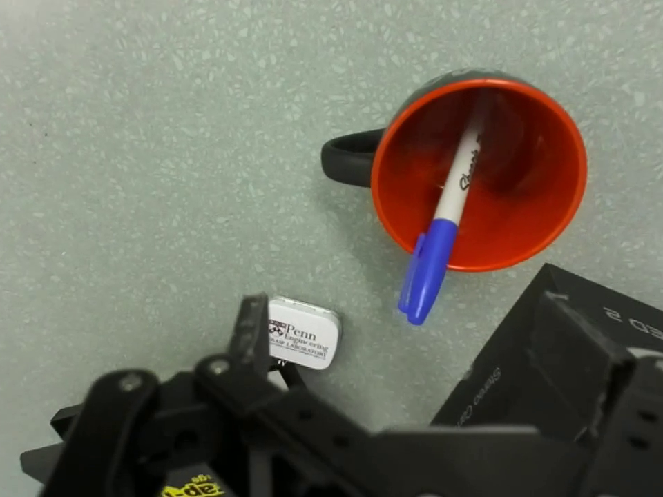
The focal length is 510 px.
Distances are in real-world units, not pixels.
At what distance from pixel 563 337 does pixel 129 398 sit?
116mm

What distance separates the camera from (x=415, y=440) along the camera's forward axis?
9.4cm

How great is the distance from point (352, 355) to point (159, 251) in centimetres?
16.9

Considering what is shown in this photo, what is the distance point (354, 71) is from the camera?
298 mm

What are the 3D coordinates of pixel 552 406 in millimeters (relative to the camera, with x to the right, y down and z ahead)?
(121, 87, 286)

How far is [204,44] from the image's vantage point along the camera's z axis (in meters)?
0.306

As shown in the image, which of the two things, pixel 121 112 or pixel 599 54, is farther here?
pixel 121 112

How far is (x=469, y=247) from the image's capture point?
24.9 centimetres

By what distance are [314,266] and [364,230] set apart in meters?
0.047

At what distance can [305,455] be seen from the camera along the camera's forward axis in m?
0.082

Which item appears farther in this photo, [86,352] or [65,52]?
[86,352]

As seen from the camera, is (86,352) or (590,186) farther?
(86,352)

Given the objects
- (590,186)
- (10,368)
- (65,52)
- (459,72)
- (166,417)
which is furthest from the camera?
(10,368)

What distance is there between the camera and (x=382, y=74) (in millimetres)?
296

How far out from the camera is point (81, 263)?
1.318 ft

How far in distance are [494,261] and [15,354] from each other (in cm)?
45.2

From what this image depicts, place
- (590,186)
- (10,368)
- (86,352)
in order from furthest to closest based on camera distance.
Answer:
(10,368) → (86,352) → (590,186)

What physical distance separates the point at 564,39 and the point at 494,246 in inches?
4.76

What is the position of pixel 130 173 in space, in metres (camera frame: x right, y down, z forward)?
(-0.145, -0.054, 0.356)

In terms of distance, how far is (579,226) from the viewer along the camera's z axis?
0.315 m

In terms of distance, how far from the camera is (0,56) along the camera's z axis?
33.4 cm

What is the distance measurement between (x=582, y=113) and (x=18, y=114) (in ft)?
1.206

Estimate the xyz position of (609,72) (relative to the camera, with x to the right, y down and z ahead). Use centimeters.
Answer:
(14.6, -9.2, 27.6)
